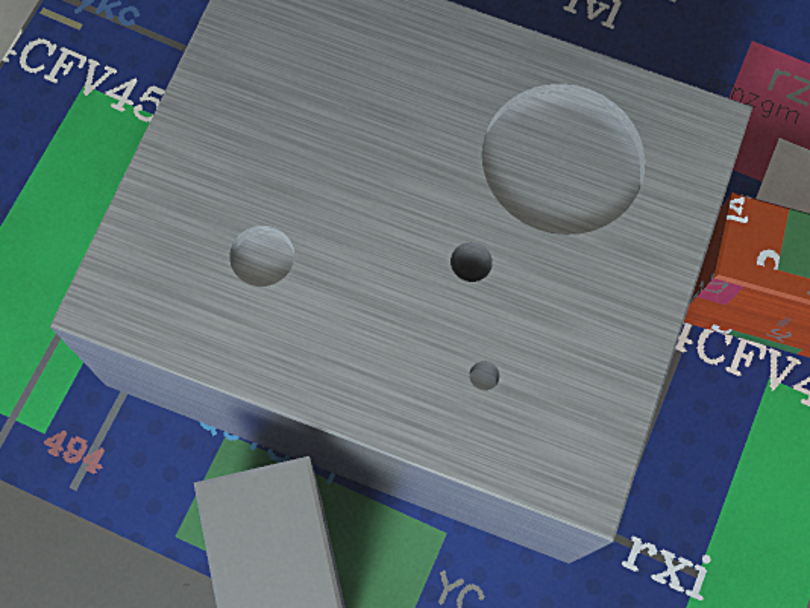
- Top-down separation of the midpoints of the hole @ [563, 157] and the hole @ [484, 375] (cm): 5 centimetres
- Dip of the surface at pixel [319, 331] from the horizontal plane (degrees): 0°
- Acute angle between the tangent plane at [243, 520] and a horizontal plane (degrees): 0°
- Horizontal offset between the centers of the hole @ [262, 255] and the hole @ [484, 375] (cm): 5 centimetres
